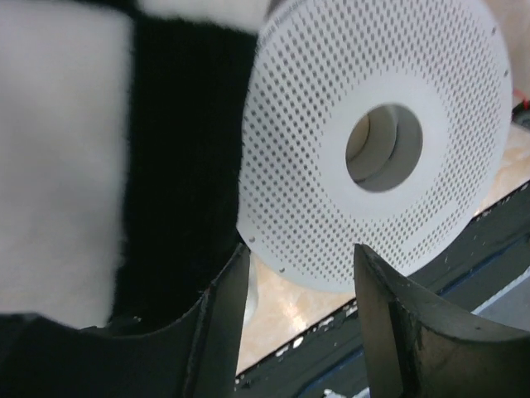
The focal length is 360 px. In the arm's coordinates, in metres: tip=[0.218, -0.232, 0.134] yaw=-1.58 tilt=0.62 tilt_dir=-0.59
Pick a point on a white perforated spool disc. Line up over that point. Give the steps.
White perforated spool disc: at (355, 55)
Going straight down, the gripper lands at: (264, 201)
Error right in the image ≈ 0.050 m
Error up in the image ≈ 0.074 m
Image right, in the arm's axes = (cos(yaw), sin(yaw)) = (cos(-1.58), sin(-1.58)) = (-0.009, -1.000)
Image up, in the arm's axes = (-sin(yaw), cos(yaw)) = (1.000, -0.009)
Move = error right × image right + error up × image up = 0.050 × (-0.009, -1.000) + 0.074 × (1.000, -0.009) = (0.074, -0.051) m
New position = tip + move = (0.218, -0.232) + (0.074, -0.051) = (0.292, -0.283) m
Distance to move = √(0.074² + (-0.051)²) = 0.090 m
Already lined up (within 0.02 m)? 0.090 ≥ 0.02, so no
